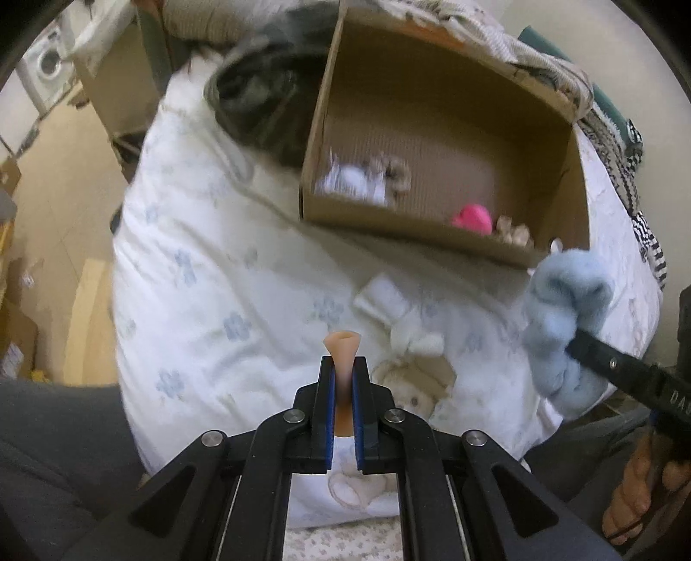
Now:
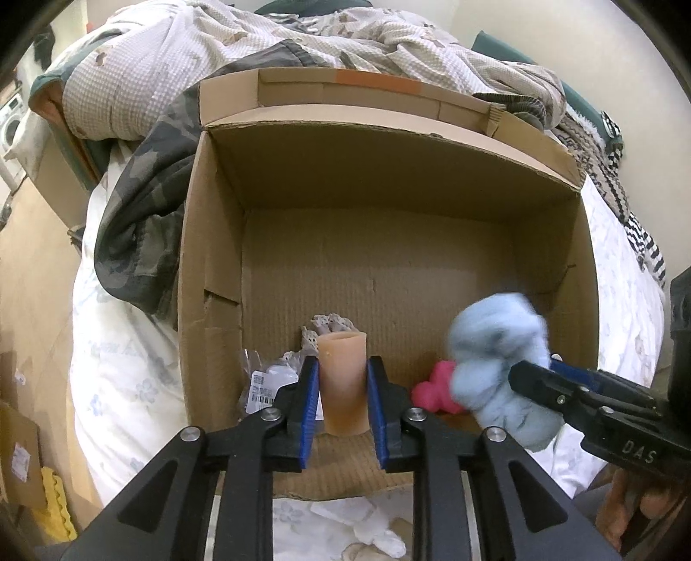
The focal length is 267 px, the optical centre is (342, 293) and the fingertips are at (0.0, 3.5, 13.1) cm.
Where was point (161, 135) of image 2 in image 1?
[270, 30]
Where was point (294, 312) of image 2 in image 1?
[362, 148]
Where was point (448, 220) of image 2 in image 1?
[476, 129]
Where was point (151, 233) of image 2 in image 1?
[257, 82]
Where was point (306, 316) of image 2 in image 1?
[371, 153]
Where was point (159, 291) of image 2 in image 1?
[260, 115]
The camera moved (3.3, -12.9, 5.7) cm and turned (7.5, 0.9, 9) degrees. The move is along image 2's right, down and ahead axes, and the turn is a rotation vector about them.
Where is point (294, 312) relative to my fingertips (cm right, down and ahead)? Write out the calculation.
In image 1: (362, 148)
Lens distortion: too large to triangulate
Estimated depth: about 20.2 cm
Right of the camera = (x - centre x) * depth / focal length = (294 - 342) * 20.2 / 267 = -3.6 cm
Down from the camera = (y - centre y) * depth / focal length = (312 - 293) * 20.2 / 267 = 1.4 cm
Offset = (right, down, depth) - fingertips = (-3.6, 1.4, 20.2) - (0.0, 3.5, 13.1) = (-3.6, -2.1, 7.1) cm
If I closed now, would that point be between the fingertips? no
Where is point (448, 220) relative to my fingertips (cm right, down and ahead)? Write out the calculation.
In image 1: (476, 129)
Lens distortion: too large to triangulate
Estimated depth: about 23.3 cm
Right of the camera: about 10.0 cm
Down from the camera: about -7.0 cm
Offset = (right, down, depth) - fingertips = (10.0, -7.0, 23.3) - (0.0, 3.5, 13.1) = (10.0, -10.5, 10.2) cm
If I closed now, would that point be between the fingertips? no
